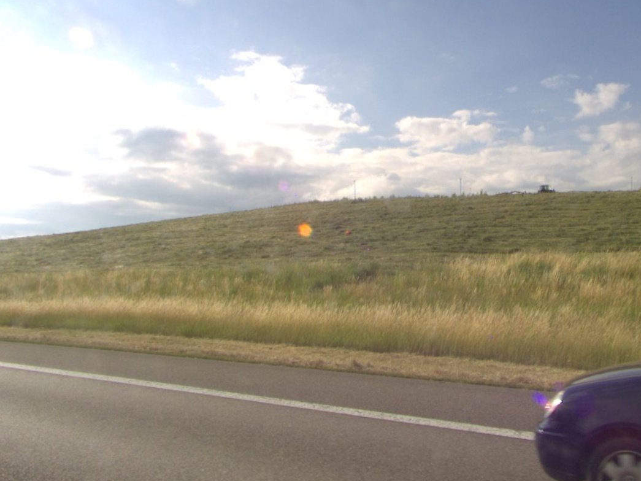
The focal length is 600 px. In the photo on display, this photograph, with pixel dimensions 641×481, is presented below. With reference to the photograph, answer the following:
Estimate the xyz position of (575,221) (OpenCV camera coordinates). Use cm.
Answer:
(2181, -160, 4924)

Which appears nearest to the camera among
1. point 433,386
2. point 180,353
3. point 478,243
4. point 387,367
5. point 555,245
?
point 433,386

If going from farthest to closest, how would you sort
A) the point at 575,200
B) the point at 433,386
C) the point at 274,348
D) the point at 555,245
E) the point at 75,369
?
1. the point at 575,200
2. the point at 555,245
3. the point at 274,348
4. the point at 75,369
5. the point at 433,386

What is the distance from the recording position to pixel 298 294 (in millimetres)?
31230

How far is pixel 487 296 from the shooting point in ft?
72.8

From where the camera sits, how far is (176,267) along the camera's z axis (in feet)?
172

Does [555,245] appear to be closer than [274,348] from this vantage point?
No

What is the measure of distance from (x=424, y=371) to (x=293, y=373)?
2.30 m

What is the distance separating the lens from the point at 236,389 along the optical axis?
29.1 feet

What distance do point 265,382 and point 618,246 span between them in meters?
32.7

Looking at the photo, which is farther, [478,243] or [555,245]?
[478,243]

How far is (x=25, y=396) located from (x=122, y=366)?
10.7ft

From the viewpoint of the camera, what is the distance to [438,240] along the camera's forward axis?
46.8m

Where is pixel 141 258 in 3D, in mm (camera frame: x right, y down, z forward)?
(-16970, 1808, 61637)

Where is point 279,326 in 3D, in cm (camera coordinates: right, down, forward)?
(-111, 231, 1713)

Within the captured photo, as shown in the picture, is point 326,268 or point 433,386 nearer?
point 433,386

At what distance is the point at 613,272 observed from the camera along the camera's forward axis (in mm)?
25015

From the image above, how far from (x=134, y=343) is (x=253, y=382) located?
7394 millimetres

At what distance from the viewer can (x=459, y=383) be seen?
30.4 ft

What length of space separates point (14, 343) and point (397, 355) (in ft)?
34.1

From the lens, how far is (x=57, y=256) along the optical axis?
7550cm

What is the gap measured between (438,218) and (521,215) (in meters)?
9.81

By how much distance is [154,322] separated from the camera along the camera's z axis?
20.3m
